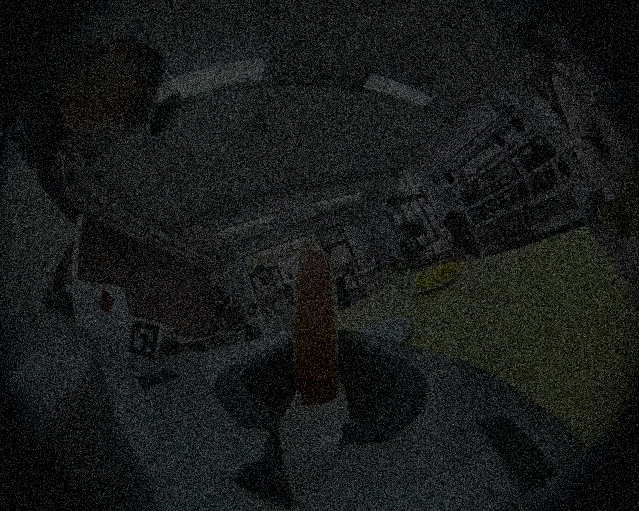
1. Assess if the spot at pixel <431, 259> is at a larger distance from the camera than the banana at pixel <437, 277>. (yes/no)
Yes
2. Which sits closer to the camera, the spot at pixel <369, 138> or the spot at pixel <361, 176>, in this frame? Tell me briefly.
The spot at pixel <369, 138> sits closer.
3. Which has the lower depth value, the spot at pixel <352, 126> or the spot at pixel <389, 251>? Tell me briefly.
The spot at pixel <352, 126> is closest.
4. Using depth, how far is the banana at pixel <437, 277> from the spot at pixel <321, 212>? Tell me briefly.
Around 4.40 metres, point to point.
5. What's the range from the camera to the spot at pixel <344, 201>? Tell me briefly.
4.26 metres or so.
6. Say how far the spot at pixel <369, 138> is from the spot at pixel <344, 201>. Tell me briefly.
My estimate is 2.07 metres.
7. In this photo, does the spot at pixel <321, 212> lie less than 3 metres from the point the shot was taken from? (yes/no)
No
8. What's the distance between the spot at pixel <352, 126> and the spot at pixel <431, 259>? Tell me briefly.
The distance is about 3.57 metres.
